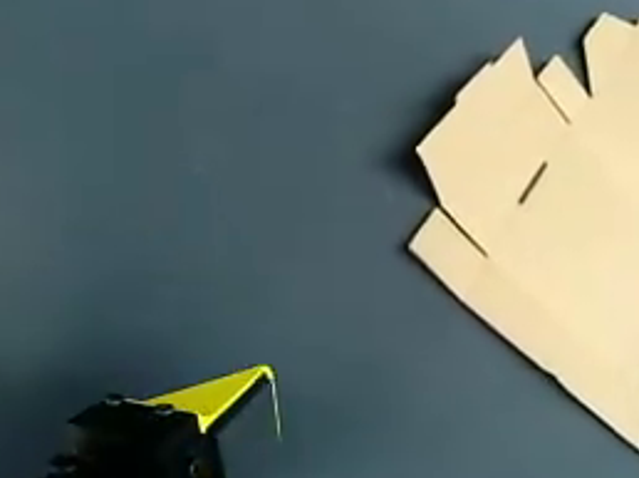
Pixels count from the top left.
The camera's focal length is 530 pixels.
Prompt: Which is the more faraway one, pixel 523,239 or pixel 419,434? Use a full sentence.
Response: Given pixel 523,239 and pixel 419,434, the farther one from the lens is pixel 523,239.

Prompt: farther from camera: pixel 464,75 or pixel 234,112? Use a full sentence.
Response: Between pixel 464,75 and pixel 234,112, the object deeper in the scene is pixel 464,75.

Prompt: In this photo, does pixel 588,320 lie less than 43 cm from the point the shot was taken from?
Response: Yes.

Prompt: Can you tell how far pixel 432,55 is from the camera? Report lengths in cm. Use a full sentence.
Response: From the viewpoint of this photo, pixel 432,55 is 33.4 cm away.

Prompt: Give me the range from the camera to pixel 338,63. Report lengths in cm. Use a full sentence.
Response: The distance from the camera to pixel 338,63 comes out to 31.2 cm.

